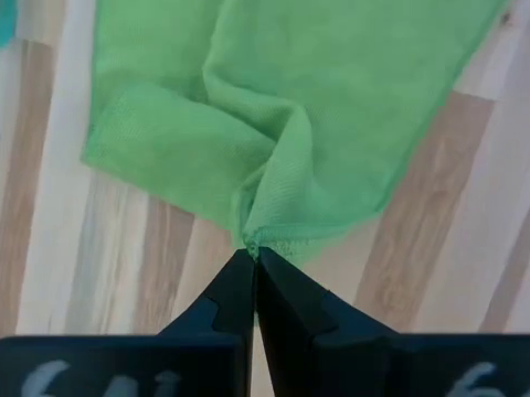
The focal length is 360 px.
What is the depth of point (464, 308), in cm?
25.8
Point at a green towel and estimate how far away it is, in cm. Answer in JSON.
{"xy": [267, 98], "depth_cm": 24.4}
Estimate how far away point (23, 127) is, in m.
0.283
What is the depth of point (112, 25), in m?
0.261
